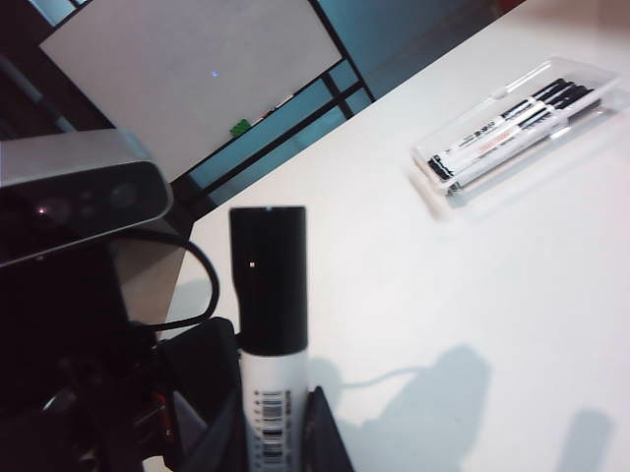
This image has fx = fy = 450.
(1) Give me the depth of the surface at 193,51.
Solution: 2185 millimeters
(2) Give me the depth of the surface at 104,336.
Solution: 162 millimeters
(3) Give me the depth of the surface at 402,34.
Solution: 2719 millimeters
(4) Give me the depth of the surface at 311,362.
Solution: 363 millimeters
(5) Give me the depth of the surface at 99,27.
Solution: 2075 millimeters
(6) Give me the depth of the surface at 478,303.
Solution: 308 millimeters
